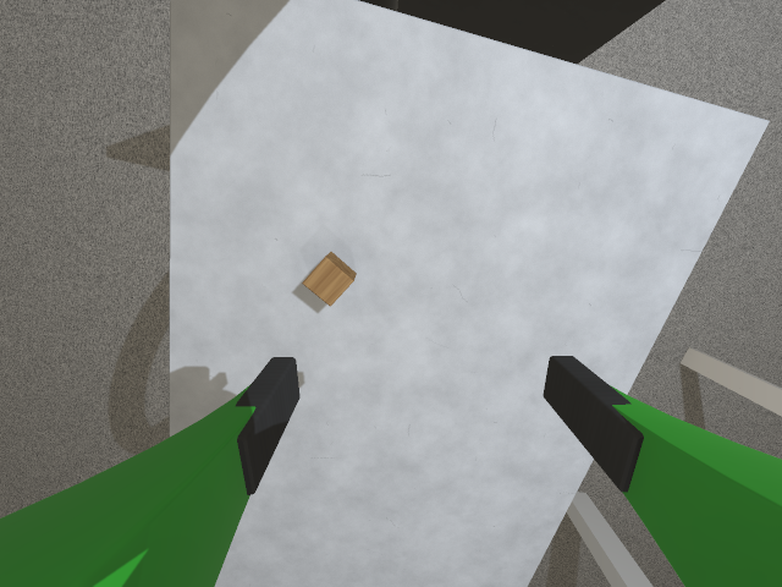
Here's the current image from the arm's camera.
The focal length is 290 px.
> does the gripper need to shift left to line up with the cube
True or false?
True.
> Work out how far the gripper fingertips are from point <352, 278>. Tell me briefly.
The separation between the fingertips and point <352, 278> measures 22.8 cm.
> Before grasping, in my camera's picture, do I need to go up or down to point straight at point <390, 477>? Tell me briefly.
From the wrist cam's viewpoint, getting the tool on point <390, 477> means going down.
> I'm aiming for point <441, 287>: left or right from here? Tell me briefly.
With the gripper as reference, point <441, 287> sits to the right.
